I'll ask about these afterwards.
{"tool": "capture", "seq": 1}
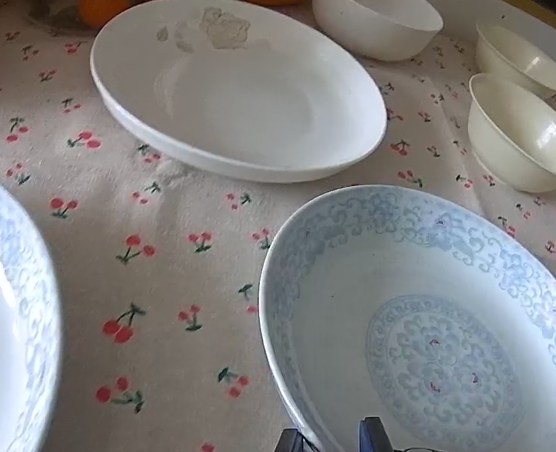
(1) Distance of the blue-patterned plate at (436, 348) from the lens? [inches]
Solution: ~8 in
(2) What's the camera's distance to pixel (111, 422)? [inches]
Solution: ~6 in
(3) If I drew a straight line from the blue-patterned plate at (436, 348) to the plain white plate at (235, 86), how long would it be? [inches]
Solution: ~8 in
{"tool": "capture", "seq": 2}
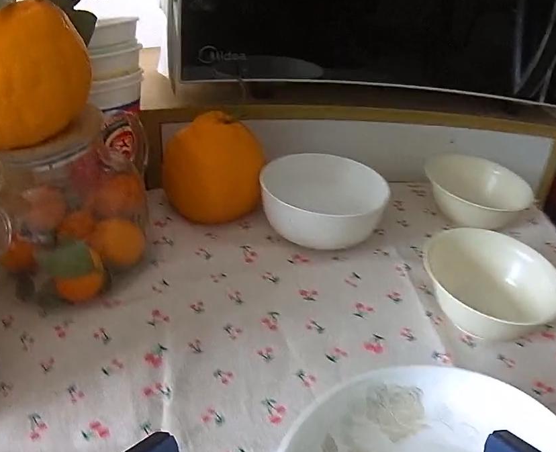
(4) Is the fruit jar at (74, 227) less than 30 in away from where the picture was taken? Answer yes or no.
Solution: Yes
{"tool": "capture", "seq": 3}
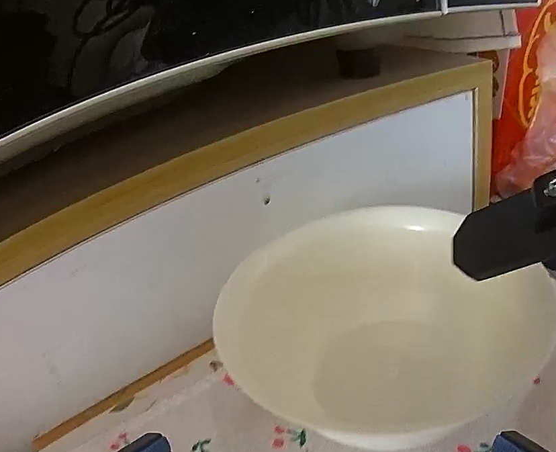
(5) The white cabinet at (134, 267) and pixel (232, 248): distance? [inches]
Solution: ~2 in
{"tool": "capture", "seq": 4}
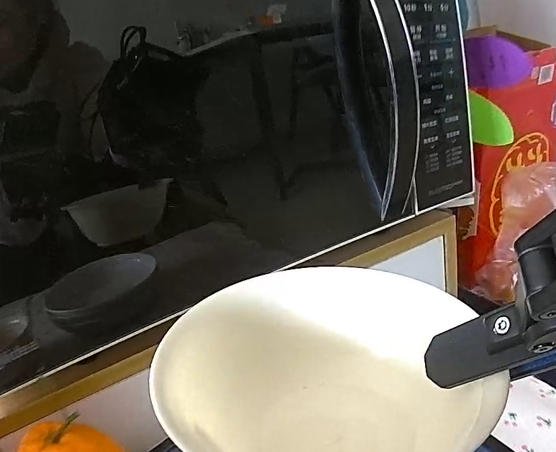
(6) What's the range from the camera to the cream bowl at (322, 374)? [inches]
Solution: ~7 in
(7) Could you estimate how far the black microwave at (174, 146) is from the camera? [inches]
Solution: ~13 in
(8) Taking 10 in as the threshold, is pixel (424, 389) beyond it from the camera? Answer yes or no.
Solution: No
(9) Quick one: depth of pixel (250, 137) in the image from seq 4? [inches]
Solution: ~14 in
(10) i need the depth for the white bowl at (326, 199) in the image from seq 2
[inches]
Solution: ~19 in
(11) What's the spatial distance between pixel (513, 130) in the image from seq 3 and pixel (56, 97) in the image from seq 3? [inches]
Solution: ~17 in
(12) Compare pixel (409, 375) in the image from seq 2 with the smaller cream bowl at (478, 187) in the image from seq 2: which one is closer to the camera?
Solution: Pixel (409, 375) in the image from seq 2
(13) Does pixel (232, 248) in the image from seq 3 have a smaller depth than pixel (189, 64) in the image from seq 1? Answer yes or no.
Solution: Yes
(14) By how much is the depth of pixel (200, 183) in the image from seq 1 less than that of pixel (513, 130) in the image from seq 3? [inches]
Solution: 8 in
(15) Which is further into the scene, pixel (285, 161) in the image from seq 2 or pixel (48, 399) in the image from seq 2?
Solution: Pixel (285, 161) in the image from seq 2
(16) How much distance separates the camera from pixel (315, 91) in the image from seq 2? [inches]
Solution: ~21 in
